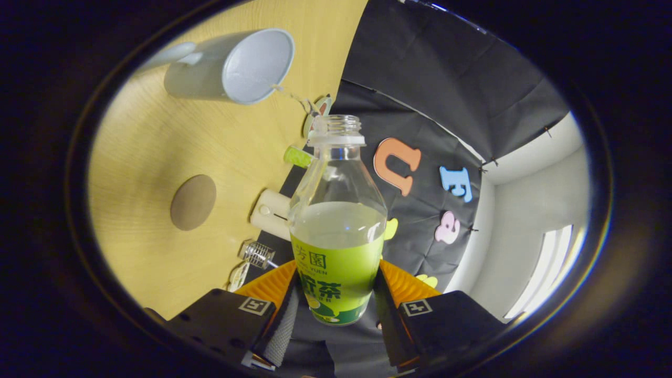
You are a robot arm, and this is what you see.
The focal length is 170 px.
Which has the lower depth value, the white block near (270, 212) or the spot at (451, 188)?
white block near (270, 212)
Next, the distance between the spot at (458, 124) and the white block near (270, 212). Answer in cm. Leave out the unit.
131.3
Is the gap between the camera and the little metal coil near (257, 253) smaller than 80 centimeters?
Yes
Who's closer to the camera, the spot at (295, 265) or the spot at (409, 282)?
spot at (409, 282)
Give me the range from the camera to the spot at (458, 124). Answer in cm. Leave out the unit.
90.9
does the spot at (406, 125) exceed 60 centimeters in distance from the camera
Yes
